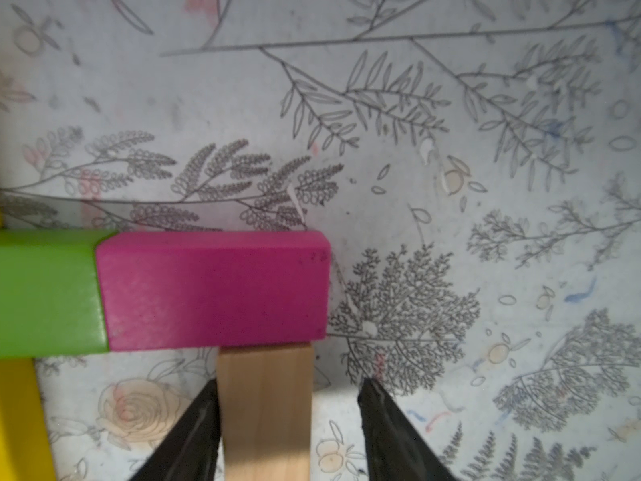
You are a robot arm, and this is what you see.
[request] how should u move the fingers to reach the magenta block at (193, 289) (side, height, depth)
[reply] Left by 2.7 centimetres, up by 4.5 centimetres, back by 0.4 centimetres
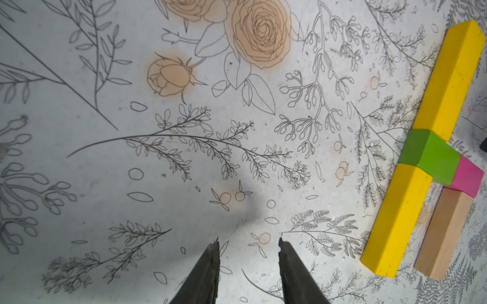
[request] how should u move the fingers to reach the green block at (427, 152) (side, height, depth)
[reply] Right by 15.0 centimetres, up by 2.4 centimetres, forward by 6.3 centimetres
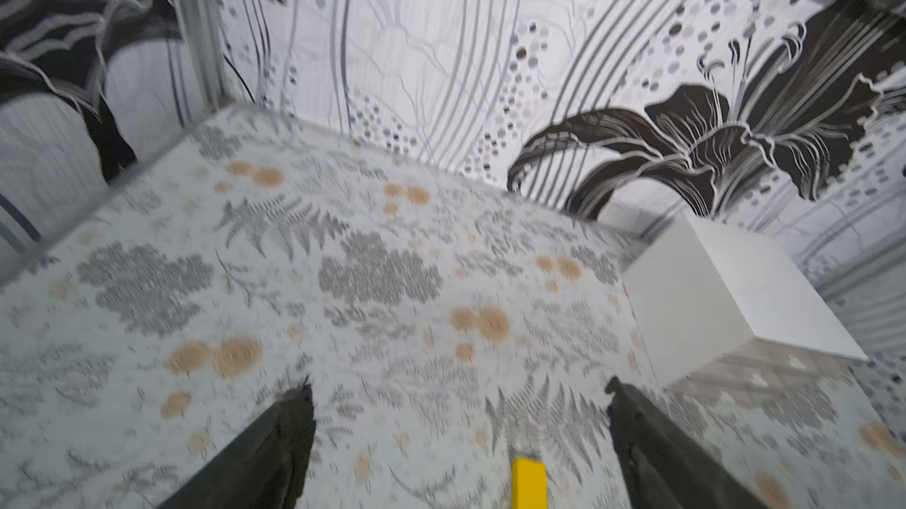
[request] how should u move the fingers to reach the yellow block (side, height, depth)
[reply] Right by 7.3 centimetres, down by 27.3 centimetres, forward by 12.4 centimetres
